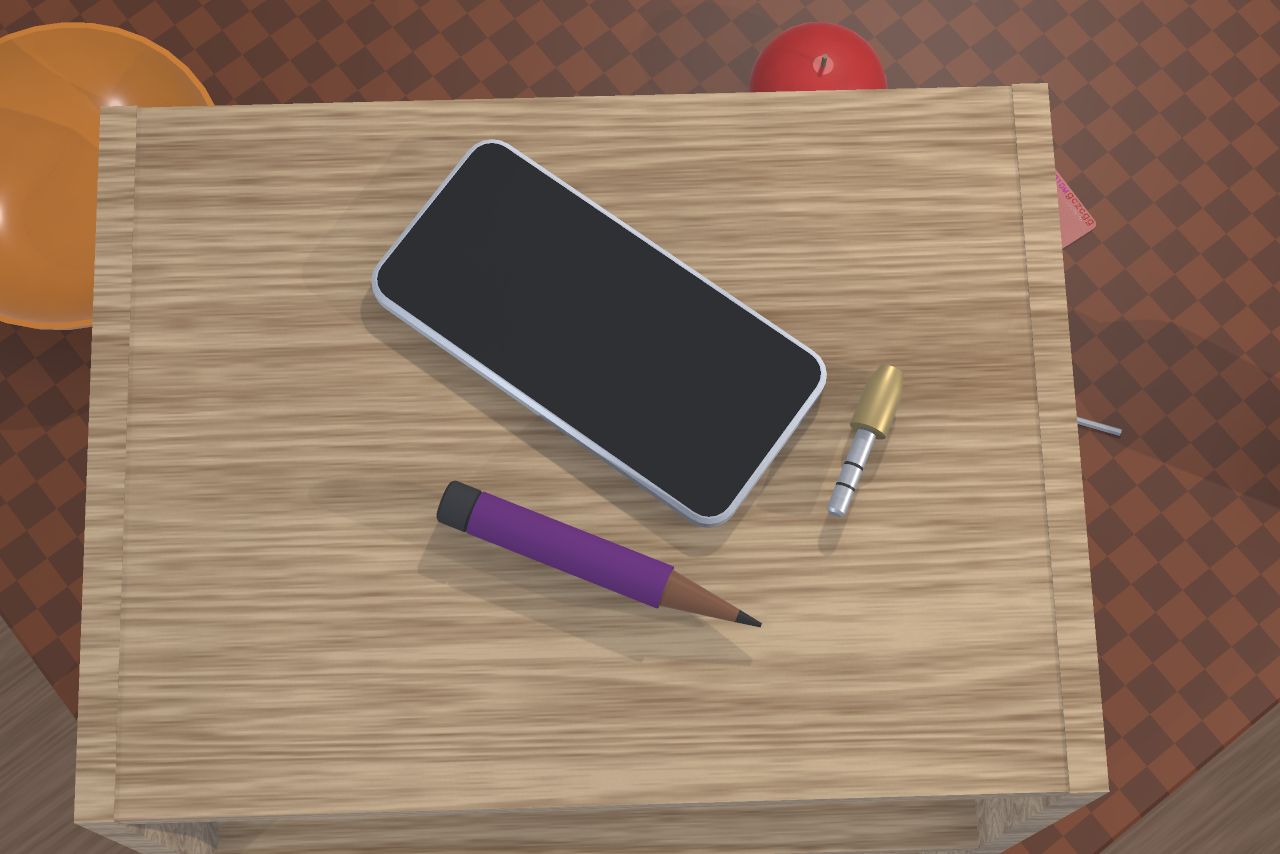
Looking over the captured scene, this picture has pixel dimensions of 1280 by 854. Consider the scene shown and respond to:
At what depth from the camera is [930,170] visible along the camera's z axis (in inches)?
30.05

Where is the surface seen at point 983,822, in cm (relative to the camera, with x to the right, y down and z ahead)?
(13.3, 15.3, 87.3)

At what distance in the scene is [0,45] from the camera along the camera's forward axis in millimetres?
1135

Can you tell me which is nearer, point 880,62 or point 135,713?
point 135,713

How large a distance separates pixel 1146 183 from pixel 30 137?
581mm

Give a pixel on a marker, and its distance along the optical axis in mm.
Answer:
(579, 553), 711 mm

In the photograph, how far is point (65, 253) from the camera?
1.158m

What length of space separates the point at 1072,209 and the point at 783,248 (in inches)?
17.97

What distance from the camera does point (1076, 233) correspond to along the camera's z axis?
116.9 cm

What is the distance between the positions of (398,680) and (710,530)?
0.111 meters

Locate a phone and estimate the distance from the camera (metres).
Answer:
(600, 332), 0.738 metres

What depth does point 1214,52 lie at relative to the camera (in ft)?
3.932

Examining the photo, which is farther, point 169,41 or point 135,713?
point 169,41

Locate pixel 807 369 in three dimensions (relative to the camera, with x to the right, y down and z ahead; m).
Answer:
(0.055, -0.019, 0.735)

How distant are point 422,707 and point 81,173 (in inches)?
21.81

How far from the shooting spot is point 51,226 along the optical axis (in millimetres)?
1162

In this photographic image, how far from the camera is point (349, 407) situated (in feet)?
2.423

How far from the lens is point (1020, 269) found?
0.754 metres
